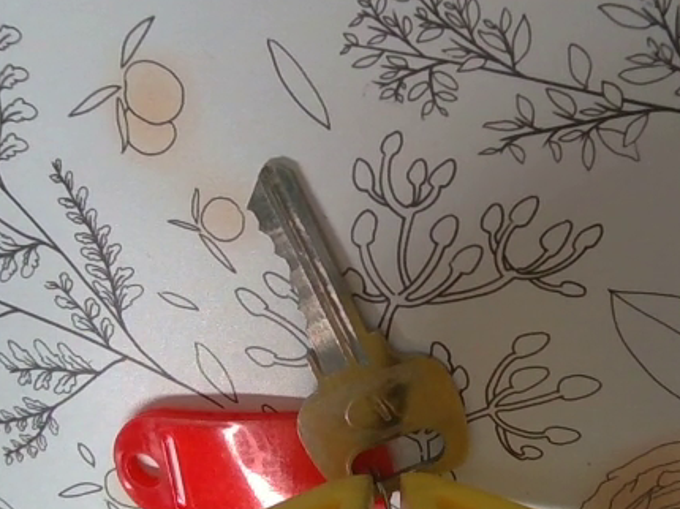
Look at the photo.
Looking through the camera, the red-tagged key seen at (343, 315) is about 93 mm away.
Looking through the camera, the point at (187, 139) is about 91 mm away.
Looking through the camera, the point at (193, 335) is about 100 mm away.
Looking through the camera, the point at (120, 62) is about 90 mm away.
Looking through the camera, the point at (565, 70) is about 77 mm away.
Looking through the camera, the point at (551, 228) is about 83 mm away.
